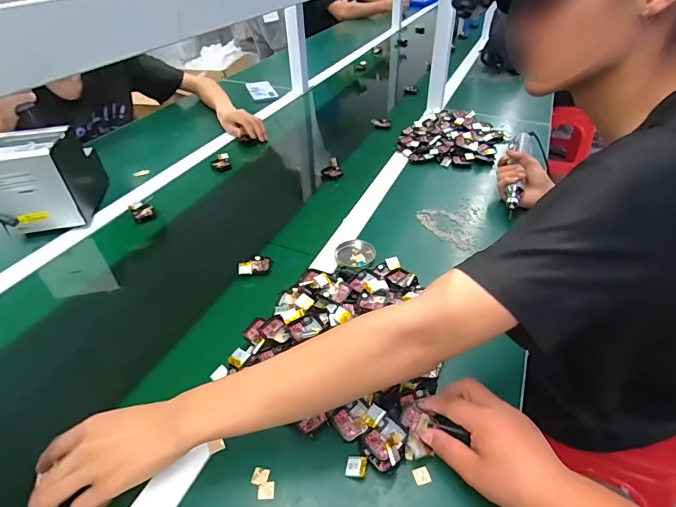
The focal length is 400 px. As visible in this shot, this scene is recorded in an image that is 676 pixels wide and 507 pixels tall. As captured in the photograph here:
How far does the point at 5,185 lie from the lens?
683mm

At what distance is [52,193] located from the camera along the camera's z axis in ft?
2.32

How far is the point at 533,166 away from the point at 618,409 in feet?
1.42

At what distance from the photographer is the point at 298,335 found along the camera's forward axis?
0.49 m

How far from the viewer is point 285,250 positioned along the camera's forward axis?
0.70 m

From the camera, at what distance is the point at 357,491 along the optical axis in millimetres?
399

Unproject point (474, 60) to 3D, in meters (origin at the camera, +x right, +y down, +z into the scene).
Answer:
(0.511, -0.720, 1.481)

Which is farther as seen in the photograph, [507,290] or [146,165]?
[146,165]

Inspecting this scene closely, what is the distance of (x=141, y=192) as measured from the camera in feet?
2.74

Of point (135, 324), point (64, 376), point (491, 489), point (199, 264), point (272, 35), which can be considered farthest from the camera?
point (272, 35)

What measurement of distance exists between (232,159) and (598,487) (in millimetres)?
885

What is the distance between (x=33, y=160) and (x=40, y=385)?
35.5 centimetres

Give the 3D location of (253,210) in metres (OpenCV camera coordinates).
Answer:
(-0.208, -0.106, 1.007)

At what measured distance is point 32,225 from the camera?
72.6cm

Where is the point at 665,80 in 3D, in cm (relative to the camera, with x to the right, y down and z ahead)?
(36.2, -19.1, 42.8)

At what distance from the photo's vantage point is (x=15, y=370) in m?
0.58

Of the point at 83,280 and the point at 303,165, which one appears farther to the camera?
the point at 303,165

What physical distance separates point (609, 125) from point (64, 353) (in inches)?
32.72

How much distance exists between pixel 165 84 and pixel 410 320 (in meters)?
1.20

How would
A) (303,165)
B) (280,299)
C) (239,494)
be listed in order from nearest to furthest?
(239,494) < (280,299) < (303,165)

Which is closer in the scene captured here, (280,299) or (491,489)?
(491,489)

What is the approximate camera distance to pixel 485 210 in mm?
773

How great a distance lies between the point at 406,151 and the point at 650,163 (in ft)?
1.99
